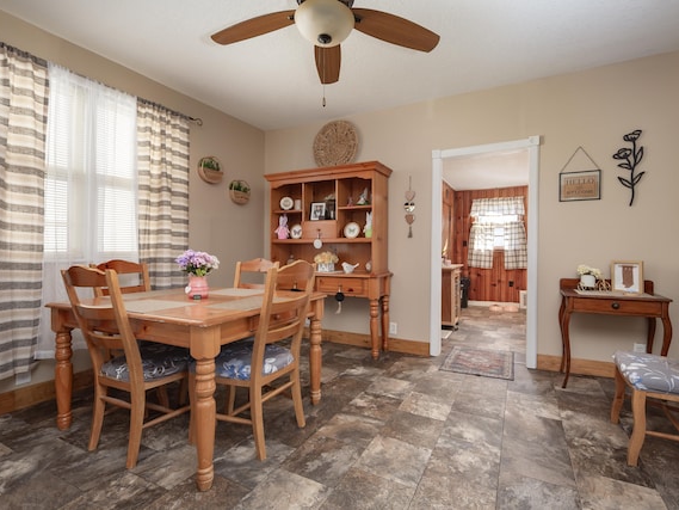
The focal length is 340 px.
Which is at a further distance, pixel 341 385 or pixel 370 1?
pixel 341 385

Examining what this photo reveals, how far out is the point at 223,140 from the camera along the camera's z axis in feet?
12.4

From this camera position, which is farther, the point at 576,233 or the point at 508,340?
the point at 508,340

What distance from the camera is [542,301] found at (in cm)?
289

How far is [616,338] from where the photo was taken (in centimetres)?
267

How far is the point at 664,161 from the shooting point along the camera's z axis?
2475 mm

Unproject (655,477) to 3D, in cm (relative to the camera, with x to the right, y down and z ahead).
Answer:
(144, 101, 149)

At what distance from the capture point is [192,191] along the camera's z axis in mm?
3419

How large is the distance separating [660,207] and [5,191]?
14.8ft

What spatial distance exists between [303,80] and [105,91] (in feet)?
5.03

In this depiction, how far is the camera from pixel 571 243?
2787 mm

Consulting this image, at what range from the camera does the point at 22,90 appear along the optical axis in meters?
2.28

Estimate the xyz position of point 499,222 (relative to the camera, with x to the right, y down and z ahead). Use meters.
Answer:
(3.23, -0.65, 6.76)

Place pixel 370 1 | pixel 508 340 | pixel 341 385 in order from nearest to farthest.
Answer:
pixel 370 1, pixel 341 385, pixel 508 340

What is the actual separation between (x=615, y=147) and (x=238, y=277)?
3.14m

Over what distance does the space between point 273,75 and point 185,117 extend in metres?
0.98

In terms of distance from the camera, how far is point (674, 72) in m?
2.44

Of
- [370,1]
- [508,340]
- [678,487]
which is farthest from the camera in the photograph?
[508,340]

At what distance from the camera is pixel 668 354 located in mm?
2467

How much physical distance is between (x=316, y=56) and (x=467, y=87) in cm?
175

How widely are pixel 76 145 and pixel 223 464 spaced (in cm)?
243

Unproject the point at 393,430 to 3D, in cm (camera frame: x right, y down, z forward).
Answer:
(31, 101, 196)

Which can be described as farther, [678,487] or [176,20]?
[176,20]
